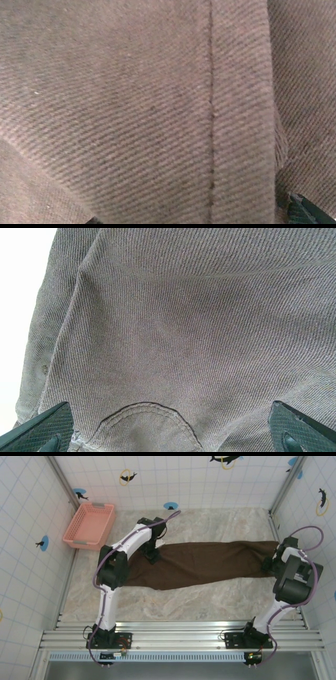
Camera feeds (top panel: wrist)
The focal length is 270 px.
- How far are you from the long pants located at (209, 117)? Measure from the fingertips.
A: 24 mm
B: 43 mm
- B
